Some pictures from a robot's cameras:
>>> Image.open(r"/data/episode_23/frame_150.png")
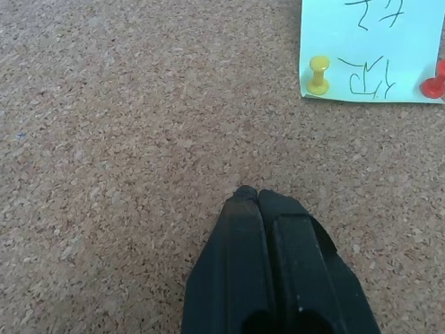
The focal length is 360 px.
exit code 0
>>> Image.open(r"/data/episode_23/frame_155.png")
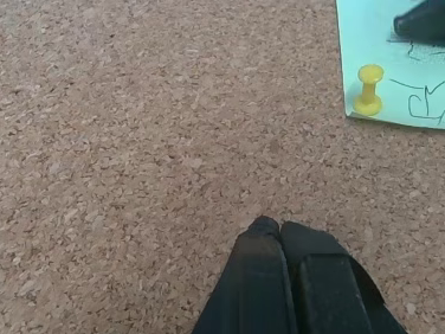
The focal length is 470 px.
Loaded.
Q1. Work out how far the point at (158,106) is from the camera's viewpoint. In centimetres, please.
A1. 13.2

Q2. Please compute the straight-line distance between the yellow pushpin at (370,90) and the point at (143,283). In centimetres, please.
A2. 7.8

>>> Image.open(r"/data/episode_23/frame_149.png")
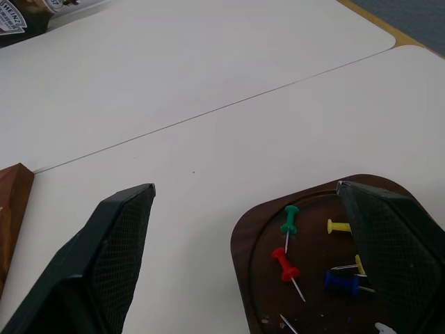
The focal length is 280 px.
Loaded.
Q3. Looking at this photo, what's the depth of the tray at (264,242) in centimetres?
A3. 14.5

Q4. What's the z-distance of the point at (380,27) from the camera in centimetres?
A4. 25.4

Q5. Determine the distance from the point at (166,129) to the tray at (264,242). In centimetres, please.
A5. 12.9

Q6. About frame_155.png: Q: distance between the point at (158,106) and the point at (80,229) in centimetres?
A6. 4.2

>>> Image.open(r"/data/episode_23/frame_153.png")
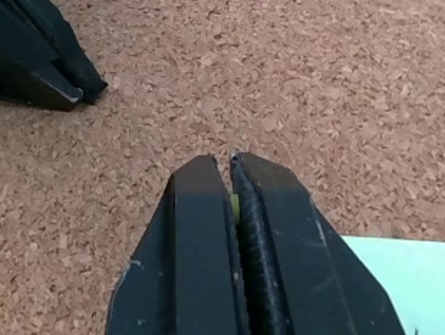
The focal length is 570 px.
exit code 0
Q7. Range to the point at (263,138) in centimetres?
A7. 11.8

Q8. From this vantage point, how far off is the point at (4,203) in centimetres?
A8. 11.0

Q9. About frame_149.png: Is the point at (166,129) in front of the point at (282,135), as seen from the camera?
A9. no

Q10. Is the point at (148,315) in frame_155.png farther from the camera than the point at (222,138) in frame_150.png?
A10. no

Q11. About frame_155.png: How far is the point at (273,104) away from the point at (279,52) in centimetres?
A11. 2.3

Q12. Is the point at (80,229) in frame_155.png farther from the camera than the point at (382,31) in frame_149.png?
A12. no

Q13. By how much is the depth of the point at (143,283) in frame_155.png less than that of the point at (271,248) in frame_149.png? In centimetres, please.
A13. 4.3

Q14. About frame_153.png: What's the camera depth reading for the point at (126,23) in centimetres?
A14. 14.3

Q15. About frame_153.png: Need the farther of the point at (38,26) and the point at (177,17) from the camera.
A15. point at (177,17)

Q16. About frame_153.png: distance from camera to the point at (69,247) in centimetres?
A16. 10.3

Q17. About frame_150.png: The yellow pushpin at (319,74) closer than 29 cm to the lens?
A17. yes

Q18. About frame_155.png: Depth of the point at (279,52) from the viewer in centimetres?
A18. 14.7

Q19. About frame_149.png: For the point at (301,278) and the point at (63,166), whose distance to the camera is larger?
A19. point at (63,166)

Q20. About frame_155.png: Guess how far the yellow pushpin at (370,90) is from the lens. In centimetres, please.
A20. 12.6

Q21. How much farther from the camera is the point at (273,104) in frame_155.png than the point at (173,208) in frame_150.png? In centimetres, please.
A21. 2.8

